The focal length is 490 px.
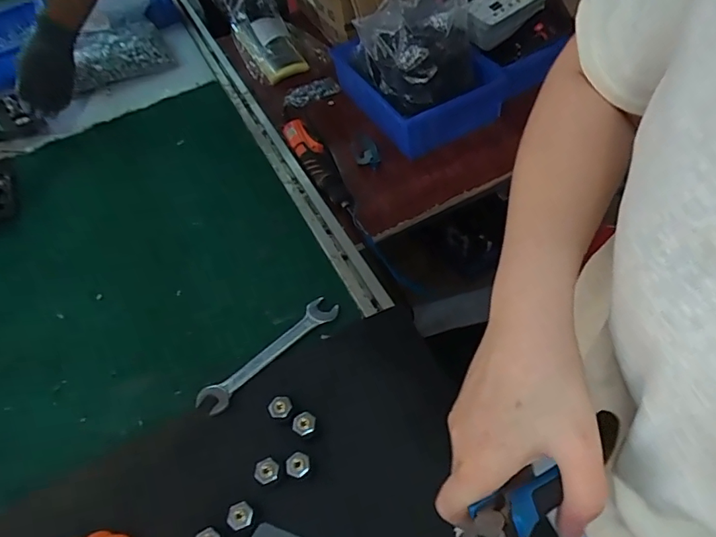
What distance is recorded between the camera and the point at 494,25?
0.838 metres

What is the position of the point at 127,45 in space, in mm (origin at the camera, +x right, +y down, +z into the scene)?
(-481, -468, 1061)

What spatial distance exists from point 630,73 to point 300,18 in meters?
1.076

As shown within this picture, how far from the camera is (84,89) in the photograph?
1.053 meters

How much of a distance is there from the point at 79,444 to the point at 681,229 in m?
0.624

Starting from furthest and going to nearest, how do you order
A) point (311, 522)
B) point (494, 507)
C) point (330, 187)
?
1. point (330, 187)
2. point (311, 522)
3. point (494, 507)

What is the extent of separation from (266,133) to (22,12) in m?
0.758

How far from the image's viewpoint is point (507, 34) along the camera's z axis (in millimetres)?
854

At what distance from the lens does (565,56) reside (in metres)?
0.332

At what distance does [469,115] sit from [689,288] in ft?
2.182

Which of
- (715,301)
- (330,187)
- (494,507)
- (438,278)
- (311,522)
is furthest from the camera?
(438,278)

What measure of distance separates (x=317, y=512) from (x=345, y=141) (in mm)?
607

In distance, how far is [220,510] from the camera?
1.673ft

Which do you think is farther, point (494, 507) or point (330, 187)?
point (330, 187)

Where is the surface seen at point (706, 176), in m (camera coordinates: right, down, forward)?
(0.138, -0.036, 0.184)

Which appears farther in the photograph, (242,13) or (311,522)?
(242,13)

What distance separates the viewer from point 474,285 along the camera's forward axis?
1134 mm

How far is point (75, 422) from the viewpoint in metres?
0.594

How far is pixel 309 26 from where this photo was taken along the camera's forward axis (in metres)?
1.166

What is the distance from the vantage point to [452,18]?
0.735 metres

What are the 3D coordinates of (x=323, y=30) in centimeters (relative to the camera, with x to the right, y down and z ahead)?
(-7.8, -55.5, 114.5)

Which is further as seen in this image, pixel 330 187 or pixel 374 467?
pixel 330 187

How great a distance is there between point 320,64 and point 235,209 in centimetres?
43.0
